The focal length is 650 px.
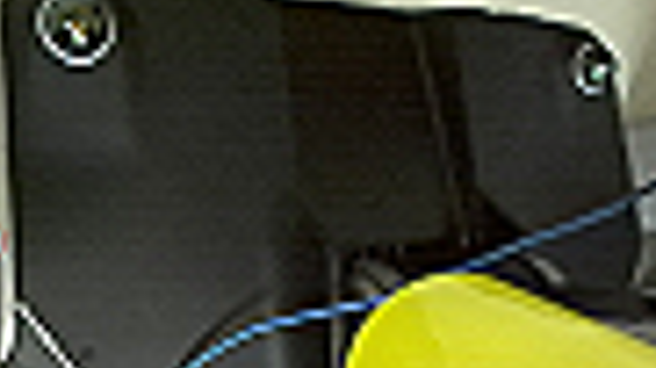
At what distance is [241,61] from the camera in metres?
0.529

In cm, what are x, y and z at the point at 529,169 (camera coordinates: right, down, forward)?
(20.0, -1.3, 67.9)

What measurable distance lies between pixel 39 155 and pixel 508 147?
0.440m

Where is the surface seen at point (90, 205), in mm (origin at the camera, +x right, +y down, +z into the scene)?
(-170, 15, 453)

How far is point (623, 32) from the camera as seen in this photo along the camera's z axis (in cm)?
123.2

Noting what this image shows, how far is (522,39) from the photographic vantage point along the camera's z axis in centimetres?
70.6

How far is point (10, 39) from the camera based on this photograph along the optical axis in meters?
0.450

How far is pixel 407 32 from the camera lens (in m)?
0.686

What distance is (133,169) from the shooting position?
472 millimetres

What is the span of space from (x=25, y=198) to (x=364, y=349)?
304mm

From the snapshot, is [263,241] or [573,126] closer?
[263,241]

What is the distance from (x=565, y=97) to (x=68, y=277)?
1.759 feet

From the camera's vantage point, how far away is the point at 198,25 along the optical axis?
519 mm

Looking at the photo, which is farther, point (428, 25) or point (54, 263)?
point (428, 25)

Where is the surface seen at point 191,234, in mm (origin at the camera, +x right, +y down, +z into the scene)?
(-103, 38, 480)

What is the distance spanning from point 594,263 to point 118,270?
0.498m

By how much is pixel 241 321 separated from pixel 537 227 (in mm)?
328

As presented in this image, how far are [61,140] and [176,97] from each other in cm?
9.3

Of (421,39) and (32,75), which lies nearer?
(32,75)

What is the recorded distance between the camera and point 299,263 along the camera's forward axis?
0.507m

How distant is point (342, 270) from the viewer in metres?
0.479
